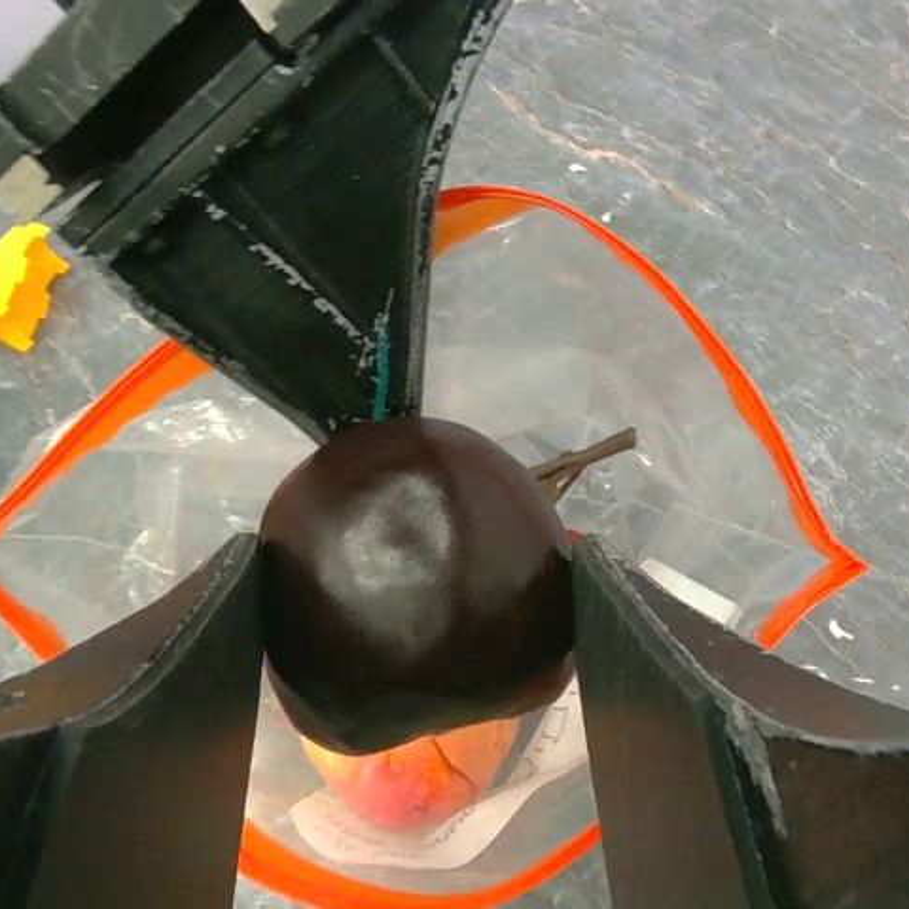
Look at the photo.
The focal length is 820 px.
Input: Robot hand: nearer to the peach or to the larger dark plum? Return JSON.
Output: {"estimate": "larger dark plum"}
